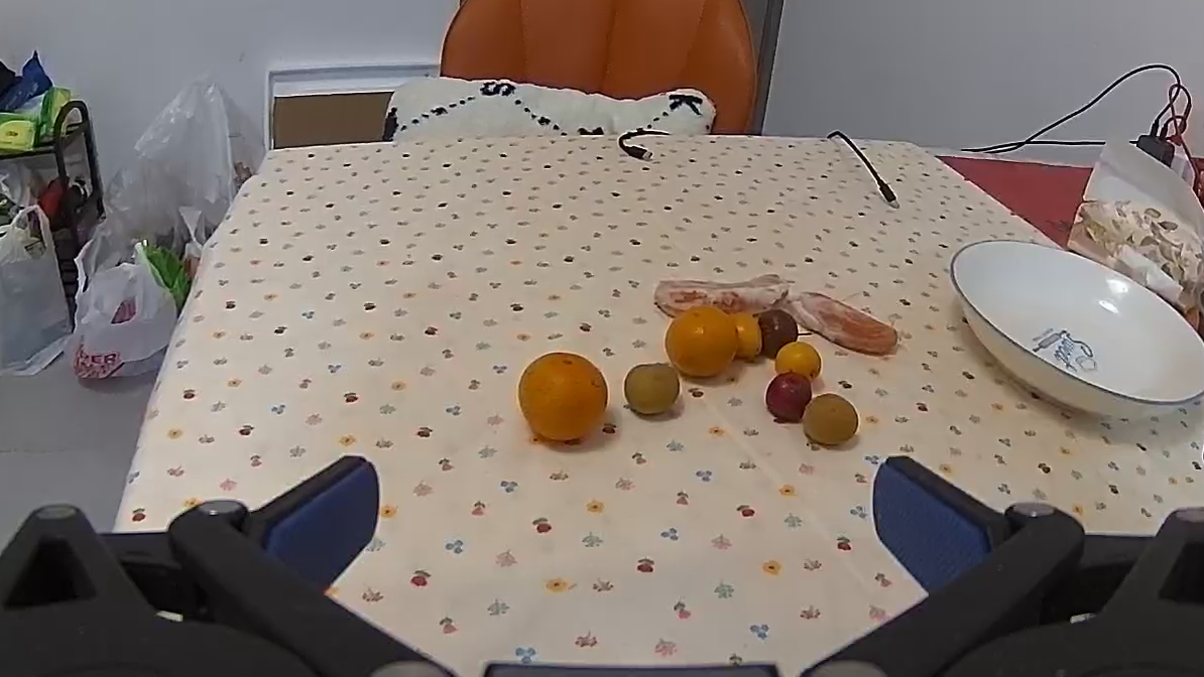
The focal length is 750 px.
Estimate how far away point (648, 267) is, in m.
0.508
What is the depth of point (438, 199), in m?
0.572
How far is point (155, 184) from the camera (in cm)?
146.7
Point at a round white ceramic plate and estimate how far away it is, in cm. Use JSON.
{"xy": [1067, 323], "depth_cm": 48.8}
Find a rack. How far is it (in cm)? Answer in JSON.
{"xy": [75, 210], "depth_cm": 151.8}
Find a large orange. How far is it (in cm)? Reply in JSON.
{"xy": [563, 392], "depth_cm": 33.4}
